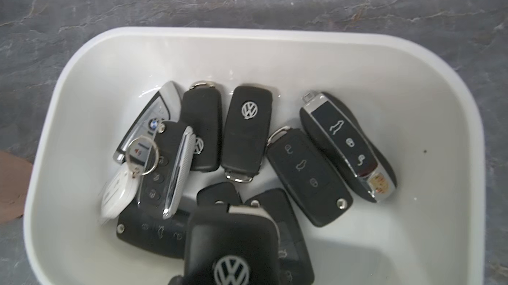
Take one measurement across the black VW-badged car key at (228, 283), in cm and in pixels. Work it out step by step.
Actual span ≈ 3.2 cm
Opposite edges: (183, 283), (278, 283)
Span in pixels = 278 − 183 = 95 px
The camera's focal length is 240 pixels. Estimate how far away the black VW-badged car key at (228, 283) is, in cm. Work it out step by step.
Distance from the camera = focal length × actual span ÷ span in pixels = 240 × 3.2 ÷ 95 = 8.1 cm
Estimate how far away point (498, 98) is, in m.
0.168
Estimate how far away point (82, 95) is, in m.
0.179
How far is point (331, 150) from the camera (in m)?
0.167
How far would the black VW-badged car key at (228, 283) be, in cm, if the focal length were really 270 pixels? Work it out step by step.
Distance from the camera = focal length × actual span ÷ span in pixels = 270 × 3.2 ÷ 95 = 9.1 cm
